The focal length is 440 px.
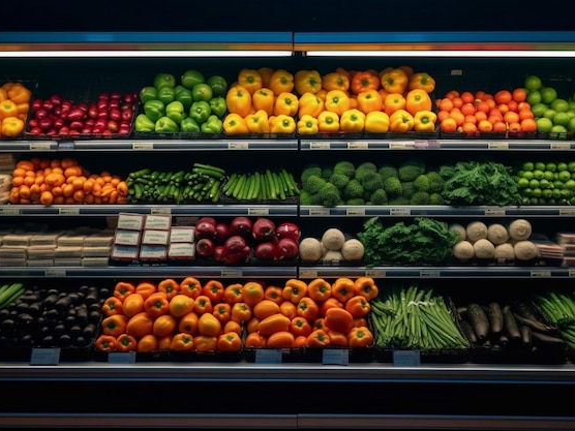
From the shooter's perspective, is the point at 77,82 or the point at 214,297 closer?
the point at 214,297

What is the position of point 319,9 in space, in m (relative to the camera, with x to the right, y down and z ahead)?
(0.25, -1.64, 3.53)

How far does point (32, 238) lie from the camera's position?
361 centimetres

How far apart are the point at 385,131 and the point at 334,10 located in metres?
1.04

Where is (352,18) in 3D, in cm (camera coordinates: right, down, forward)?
(52, -158, 356)

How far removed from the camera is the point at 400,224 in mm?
3427

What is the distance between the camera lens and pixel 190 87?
12.5 ft

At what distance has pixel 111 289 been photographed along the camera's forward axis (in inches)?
152

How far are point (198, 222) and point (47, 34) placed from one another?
1.70 m

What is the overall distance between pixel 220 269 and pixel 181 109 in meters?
1.34

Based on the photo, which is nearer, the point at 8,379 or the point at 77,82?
the point at 8,379

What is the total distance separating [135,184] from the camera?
11.8 feet

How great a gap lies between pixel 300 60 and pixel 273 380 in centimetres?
270

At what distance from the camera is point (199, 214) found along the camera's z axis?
350 cm

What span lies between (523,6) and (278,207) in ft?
8.11

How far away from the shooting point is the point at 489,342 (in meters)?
3.22

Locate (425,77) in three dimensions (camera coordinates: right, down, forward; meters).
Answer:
(1.16, -1.17, 3.72)

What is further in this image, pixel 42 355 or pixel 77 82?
pixel 77 82

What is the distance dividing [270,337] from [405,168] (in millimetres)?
1741

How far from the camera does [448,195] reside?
3.44 meters

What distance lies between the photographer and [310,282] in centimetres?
363
